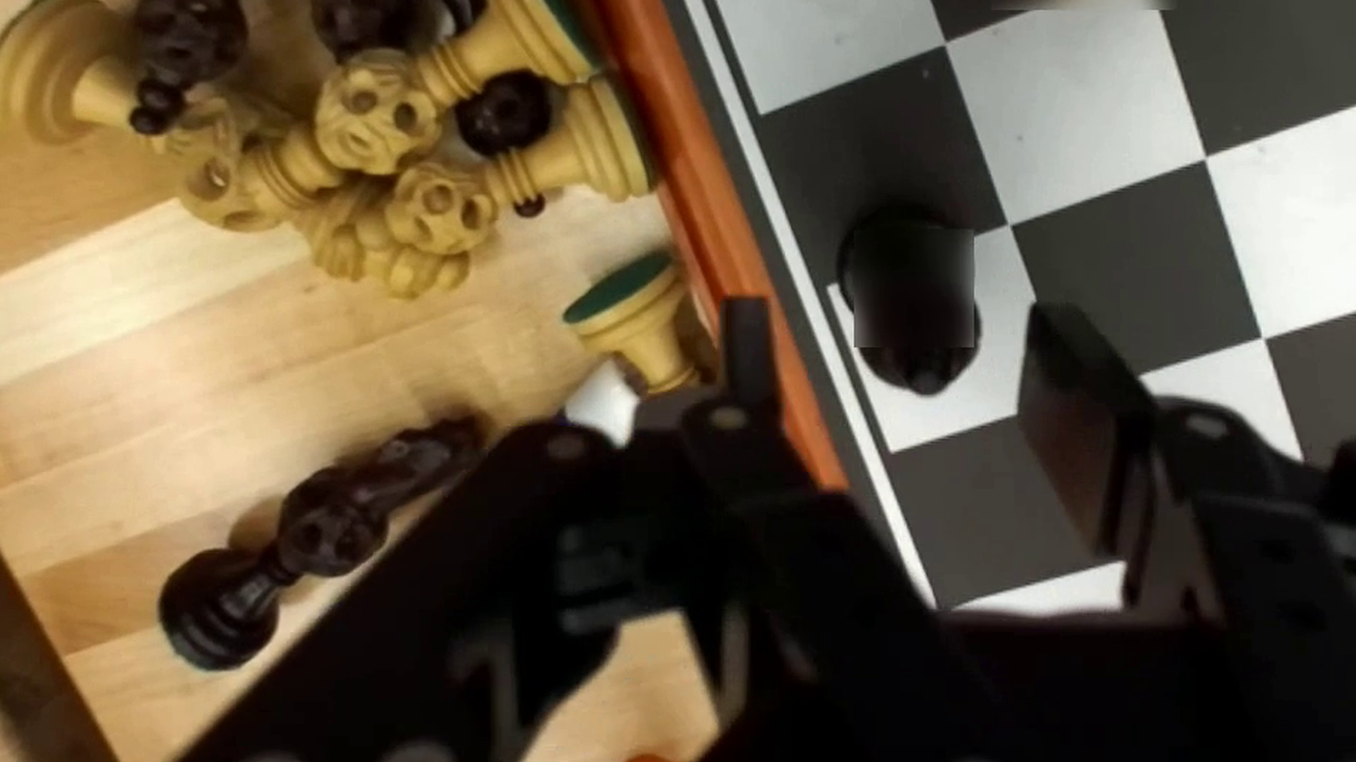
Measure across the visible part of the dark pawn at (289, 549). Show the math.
Physical size ~ 8.8 cm
Edges: (173, 648), (442, 422)
Apparent size = sqrt((442 - 173)**2 + (648 - 422)**2) = 351 px
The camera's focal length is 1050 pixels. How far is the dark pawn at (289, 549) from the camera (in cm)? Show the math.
Depth = focal length * physical size / apparent size = 1050 * 8.8 / 351 = 26.3 cm
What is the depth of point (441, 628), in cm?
9.0
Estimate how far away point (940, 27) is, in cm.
21.0
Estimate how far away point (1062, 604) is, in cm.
23.4
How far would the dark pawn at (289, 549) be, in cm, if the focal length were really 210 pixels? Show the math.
Depth = focal length * physical size / apparent size = 210 * 8.8 / 351 = 5.3 cm
